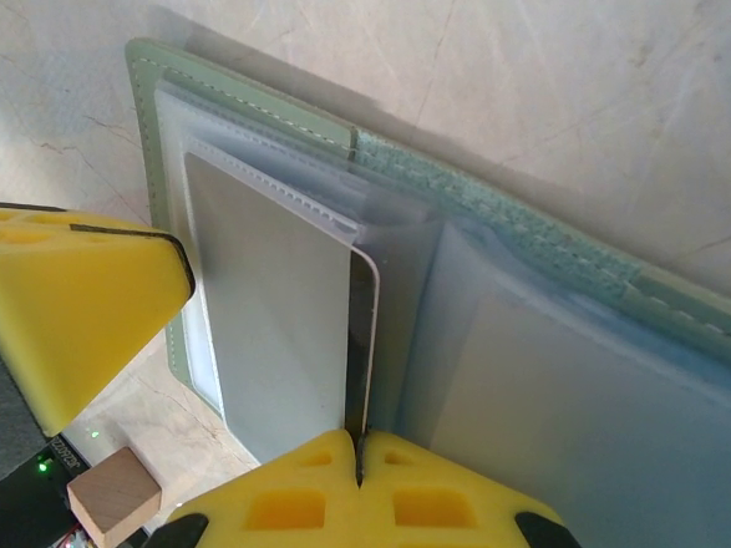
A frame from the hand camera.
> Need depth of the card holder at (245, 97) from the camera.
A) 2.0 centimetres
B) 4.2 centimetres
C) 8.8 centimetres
C) 8.8 centimetres
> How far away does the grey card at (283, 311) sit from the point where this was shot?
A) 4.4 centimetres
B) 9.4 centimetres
B) 9.4 centimetres
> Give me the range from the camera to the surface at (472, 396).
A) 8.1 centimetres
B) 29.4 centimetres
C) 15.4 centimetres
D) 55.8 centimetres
A) 8.1 centimetres
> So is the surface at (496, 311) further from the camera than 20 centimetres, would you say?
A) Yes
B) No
B) No
